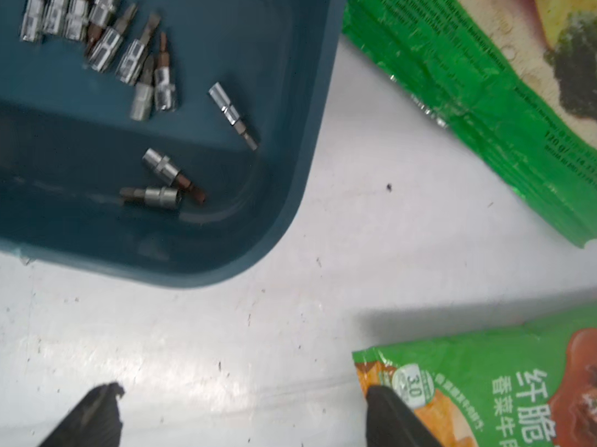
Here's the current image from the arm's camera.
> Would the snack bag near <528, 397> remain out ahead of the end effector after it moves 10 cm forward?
no
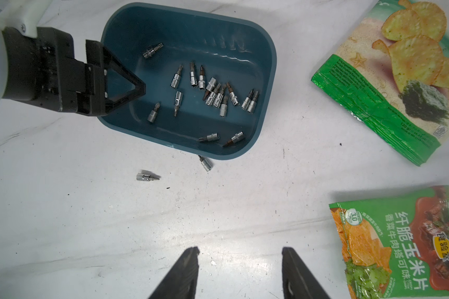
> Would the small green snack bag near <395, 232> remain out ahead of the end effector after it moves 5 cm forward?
yes
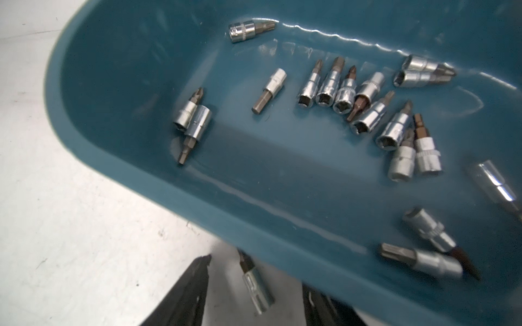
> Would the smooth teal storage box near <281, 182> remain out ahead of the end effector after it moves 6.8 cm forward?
no
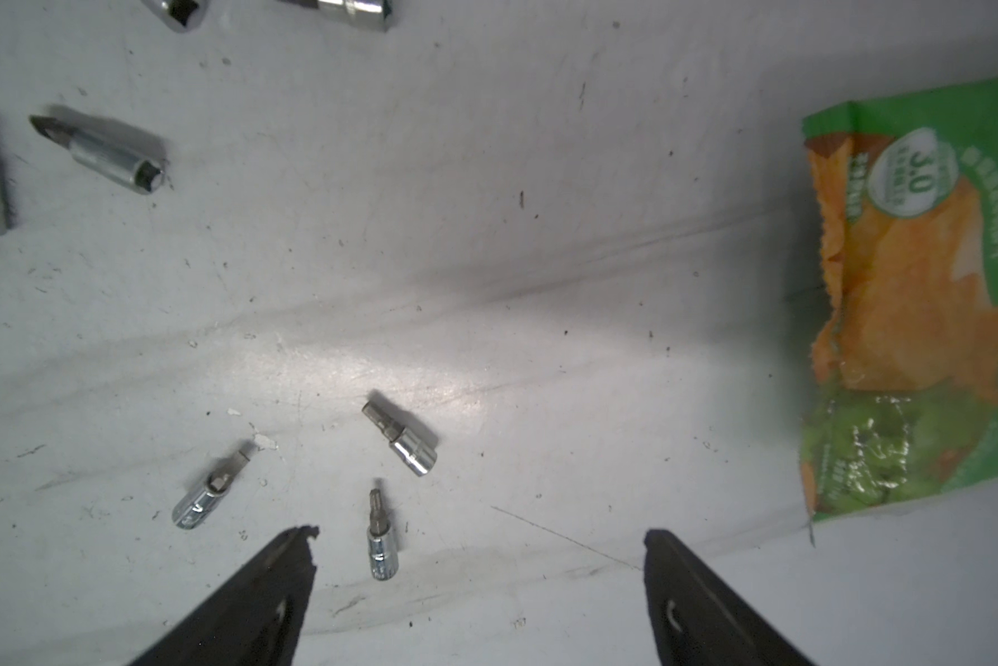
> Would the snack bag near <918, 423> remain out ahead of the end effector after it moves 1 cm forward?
yes
